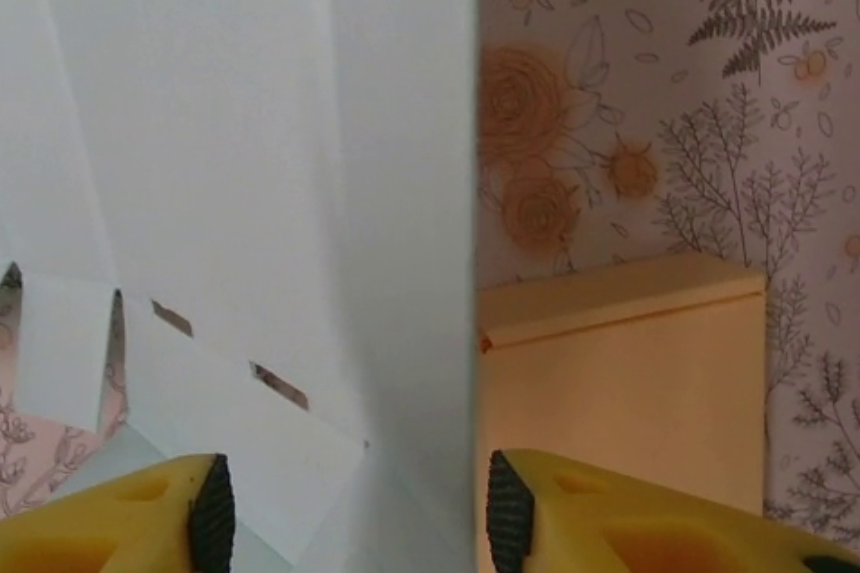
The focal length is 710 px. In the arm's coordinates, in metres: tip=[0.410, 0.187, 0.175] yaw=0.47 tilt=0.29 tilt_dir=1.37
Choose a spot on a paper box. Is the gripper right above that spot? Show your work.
Paper box: pixel (132, 55)
Where the gripper would land: (312, 344)
Offset right in the picture: about -0.035 m
Offset up in the picture: about 0.058 m
Picture right, in the arm's axes = (cos(yaw), sin(yaw)) = (cos(0.47), sin(0.47)) = (0.892, 0.453)
Picture up, in the arm's axes = (-sin(yaw), cos(yaw)) = (-0.453, 0.892)
Move = offset right * picture right + offset up * picture up = -0.035 * (0.892, 0.453) + 0.058 * (-0.453, 0.892) = (-0.057, 0.036) m
Goal = tip + move = (0.410, 0.187) + (-0.057, 0.036) = (0.353, 0.223) m
Length of the move = sqrt((-0.057)^2 + 0.036^2) = 0.067 m
Lined up (within 0.02 m)? 0.067 >= 0.02, so no
